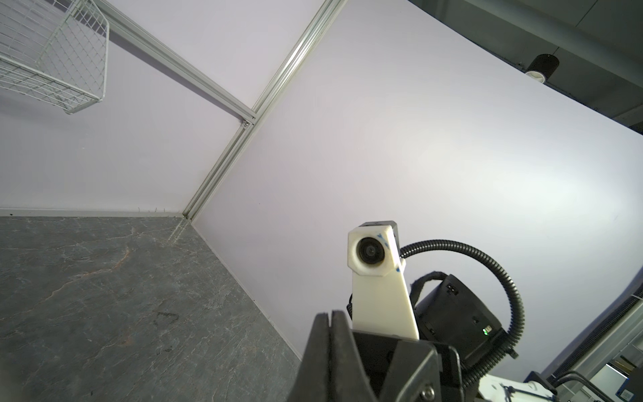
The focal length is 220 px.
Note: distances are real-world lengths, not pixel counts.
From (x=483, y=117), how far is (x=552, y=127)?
0.511 ft

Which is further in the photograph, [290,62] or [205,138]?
[290,62]

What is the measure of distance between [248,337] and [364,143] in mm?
576

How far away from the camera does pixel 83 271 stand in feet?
1.373

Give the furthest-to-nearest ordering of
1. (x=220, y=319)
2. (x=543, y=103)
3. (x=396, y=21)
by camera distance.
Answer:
(x=396, y=21) > (x=543, y=103) > (x=220, y=319)

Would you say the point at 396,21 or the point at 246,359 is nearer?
the point at 246,359

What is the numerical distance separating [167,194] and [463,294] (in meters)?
0.791

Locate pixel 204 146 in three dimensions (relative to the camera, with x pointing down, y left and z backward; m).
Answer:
(-0.149, 0.377, -0.702)

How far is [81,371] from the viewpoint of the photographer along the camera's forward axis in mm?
317

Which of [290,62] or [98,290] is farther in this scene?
[290,62]

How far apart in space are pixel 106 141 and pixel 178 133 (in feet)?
0.492

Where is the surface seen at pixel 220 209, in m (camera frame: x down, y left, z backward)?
(0.036, 0.364, -0.778)

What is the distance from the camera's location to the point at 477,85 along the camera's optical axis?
621 mm

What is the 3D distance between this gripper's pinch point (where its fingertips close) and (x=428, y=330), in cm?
16.4

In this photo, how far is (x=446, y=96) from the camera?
638 mm

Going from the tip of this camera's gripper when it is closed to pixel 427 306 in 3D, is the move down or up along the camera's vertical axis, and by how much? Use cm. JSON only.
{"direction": "down", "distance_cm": 4.9}

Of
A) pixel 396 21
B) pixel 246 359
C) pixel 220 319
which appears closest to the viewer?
pixel 246 359

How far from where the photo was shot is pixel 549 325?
543 millimetres

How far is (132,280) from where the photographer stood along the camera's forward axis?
46.7 cm

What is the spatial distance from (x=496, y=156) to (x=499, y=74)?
0.211 m

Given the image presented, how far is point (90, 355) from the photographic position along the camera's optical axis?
13.23 inches

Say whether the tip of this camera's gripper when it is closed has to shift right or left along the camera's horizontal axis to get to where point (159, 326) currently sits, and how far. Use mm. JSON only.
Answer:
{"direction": "left", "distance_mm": 319}

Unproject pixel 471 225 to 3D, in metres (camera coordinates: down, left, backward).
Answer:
(0.068, -0.386, -0.598)

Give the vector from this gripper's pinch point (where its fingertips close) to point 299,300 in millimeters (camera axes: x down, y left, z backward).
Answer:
(238, 79, -588)

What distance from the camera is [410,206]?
638mm

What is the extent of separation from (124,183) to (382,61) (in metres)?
0.779

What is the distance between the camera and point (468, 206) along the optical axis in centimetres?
60.3
